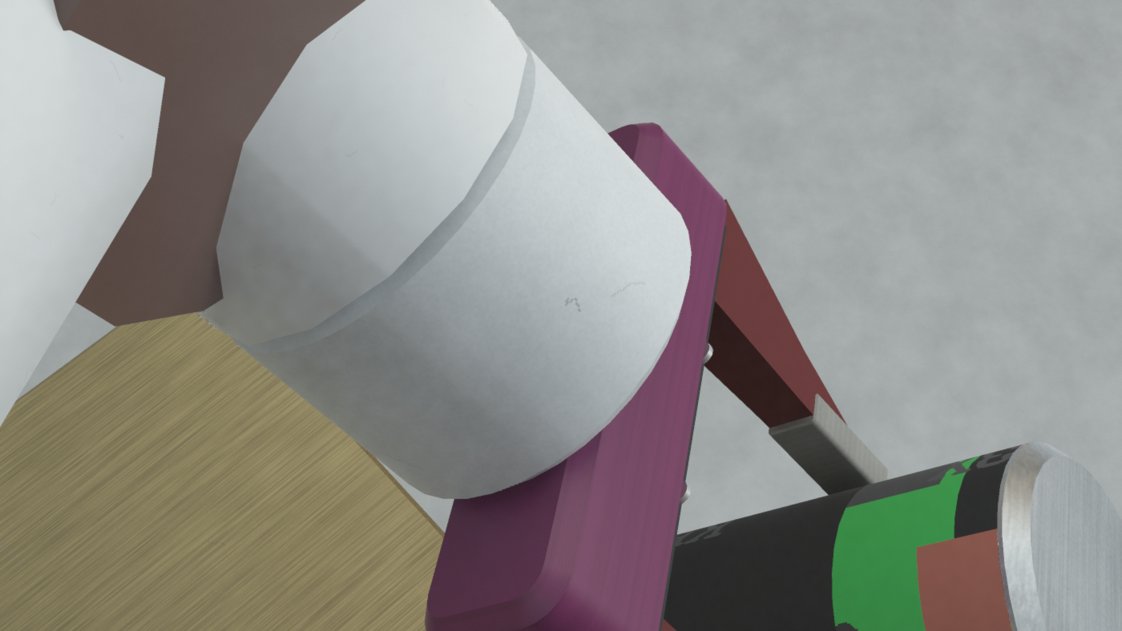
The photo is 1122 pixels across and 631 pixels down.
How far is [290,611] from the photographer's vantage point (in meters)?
0.571

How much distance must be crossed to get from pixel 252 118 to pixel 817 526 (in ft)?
0.572

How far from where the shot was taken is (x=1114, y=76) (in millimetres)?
1585

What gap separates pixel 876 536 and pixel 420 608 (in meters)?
0.276

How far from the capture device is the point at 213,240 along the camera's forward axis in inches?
9.12

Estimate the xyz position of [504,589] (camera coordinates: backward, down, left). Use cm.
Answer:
(-25.8, 4.5, 0.9)

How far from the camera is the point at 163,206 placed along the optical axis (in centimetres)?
21.5

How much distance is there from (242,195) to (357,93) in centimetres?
2.2

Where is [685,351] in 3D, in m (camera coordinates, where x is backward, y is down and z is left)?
(-0.303, 0.007, -0.024)

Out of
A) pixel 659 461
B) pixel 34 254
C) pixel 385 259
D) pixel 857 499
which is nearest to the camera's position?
pixel 34 254

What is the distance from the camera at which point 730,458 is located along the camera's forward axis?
1405 millimetres

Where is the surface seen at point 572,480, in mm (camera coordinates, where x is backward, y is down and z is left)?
(-266, 28, -2)

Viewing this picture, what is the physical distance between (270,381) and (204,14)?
42.5 cm

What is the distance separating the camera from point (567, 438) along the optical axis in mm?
263

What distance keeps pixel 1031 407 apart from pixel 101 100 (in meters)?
1.338

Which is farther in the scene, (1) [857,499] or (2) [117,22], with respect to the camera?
(1) [857,499]

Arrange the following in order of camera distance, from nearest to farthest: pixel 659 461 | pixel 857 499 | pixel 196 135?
pixel 196 135 → pixel 659 461 → pixel 857 499

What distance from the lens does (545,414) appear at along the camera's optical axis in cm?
25.9

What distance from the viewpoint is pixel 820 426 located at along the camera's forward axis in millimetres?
360

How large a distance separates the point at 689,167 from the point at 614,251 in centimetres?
7.2

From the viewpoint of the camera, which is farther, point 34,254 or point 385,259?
point 385,259

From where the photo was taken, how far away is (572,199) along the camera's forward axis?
254 millimetres
